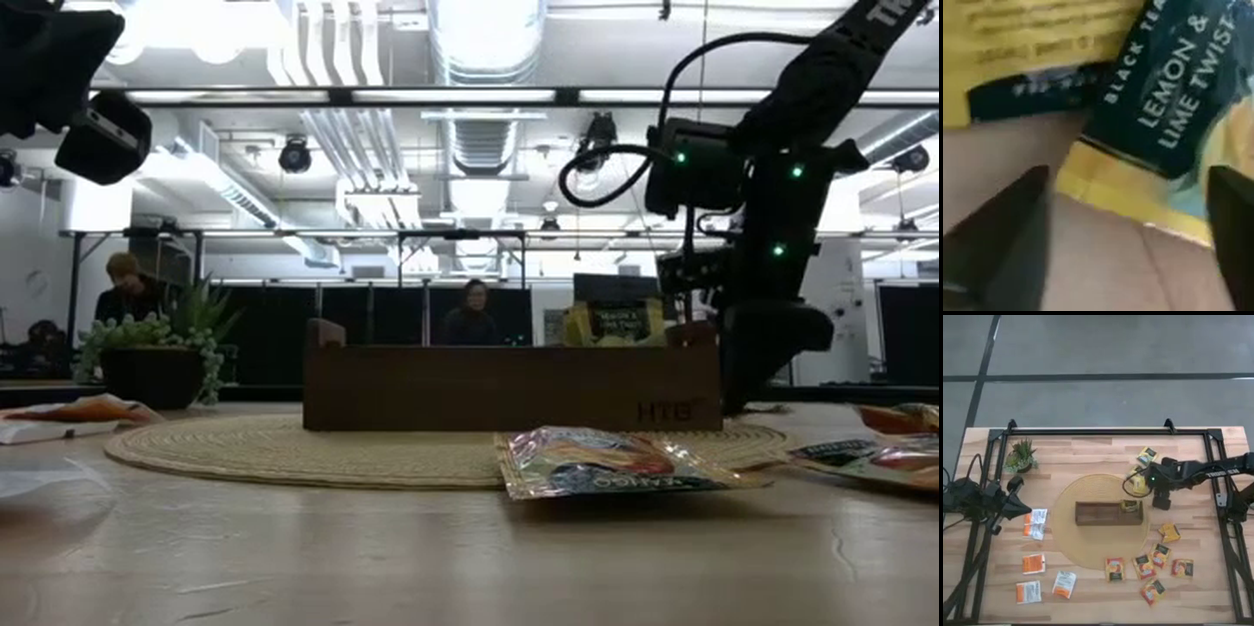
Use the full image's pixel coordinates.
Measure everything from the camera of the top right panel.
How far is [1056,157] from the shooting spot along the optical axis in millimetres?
111

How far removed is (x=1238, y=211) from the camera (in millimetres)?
92

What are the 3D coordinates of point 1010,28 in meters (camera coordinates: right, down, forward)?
(-0.018, -0.026, 0.098)

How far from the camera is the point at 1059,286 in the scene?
117mm

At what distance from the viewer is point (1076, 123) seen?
111 mm

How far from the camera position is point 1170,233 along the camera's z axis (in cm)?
12.2

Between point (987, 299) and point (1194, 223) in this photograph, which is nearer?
point (987, 299)

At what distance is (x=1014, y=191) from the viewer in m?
0.090

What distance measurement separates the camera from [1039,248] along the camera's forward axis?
90 millimetres

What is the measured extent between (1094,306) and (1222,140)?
49 mm

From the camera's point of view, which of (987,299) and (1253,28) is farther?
(1253,28)

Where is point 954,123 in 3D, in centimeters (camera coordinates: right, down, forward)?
(-3.0, -0.7, 10.2)

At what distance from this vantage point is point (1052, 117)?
10.9cm

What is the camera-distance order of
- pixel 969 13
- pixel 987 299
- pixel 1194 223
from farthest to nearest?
pixel 1194 223 → pixel 969 13 → pixel 987 299

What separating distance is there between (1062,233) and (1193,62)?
0.048m

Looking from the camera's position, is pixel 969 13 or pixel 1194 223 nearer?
pixel 969 13

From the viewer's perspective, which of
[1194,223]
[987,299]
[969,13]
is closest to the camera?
[987,299]

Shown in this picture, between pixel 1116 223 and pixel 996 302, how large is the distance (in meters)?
0.057

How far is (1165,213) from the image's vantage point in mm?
113

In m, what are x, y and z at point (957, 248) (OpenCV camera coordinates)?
(-0.019, 0.013, 0.069)

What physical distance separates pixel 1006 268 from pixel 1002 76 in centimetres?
4.7

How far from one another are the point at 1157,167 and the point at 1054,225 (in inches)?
1.05
